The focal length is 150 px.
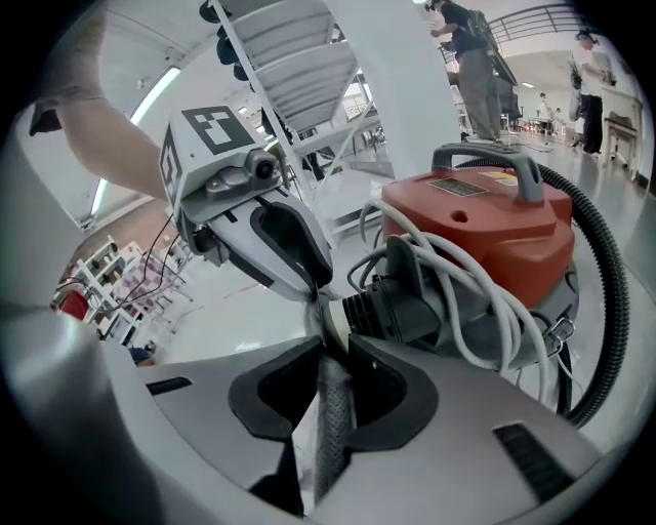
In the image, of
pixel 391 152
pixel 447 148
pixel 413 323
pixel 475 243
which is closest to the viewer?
pixel 475 243

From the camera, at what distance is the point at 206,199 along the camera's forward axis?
0.329 ft

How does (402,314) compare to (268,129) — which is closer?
(402,314)

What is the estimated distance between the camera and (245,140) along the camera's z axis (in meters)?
0.112

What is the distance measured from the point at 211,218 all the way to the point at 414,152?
0.644 metres

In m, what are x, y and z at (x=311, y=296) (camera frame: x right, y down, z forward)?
(-0.019, 0.029, 0.123)

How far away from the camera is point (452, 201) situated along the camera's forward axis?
0.353 feet

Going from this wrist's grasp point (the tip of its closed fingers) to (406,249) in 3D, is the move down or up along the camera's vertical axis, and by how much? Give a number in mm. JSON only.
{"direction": "up", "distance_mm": 61}

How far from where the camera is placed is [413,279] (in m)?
0.103

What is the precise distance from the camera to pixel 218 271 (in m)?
1.471

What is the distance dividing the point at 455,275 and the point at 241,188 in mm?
177

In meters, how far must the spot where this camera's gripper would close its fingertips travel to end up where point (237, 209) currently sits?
0.126

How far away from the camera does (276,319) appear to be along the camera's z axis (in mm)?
701

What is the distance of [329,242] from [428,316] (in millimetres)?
835

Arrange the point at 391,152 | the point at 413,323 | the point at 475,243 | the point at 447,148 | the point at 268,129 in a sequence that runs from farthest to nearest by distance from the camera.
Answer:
1. the point at 268,129
2. the point at 391,152
3. the point at 447,148
4. the point at 413,323
5. the point at 475,243

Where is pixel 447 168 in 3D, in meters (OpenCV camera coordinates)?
(0.151, -0.124, 0.162)

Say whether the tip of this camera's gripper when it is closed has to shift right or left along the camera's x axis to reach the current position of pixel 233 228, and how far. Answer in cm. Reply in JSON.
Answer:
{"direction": "left", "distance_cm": 7.5}

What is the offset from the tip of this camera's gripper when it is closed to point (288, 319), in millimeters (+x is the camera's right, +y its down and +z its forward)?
(-208, 219, 574)

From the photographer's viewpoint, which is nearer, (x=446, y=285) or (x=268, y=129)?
(x=446, y=285)

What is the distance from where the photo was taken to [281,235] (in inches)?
6.54

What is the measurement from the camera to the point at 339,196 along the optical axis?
1.112 m

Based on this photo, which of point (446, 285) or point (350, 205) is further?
point (350, 205)

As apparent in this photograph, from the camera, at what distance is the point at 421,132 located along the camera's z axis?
1.364 ft

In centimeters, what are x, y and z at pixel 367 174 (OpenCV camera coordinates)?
(32.3, -85.3, 139.2)

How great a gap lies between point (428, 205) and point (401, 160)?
625 millimetres

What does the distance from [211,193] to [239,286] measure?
1.175m

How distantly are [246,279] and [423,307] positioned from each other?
1.252 meters
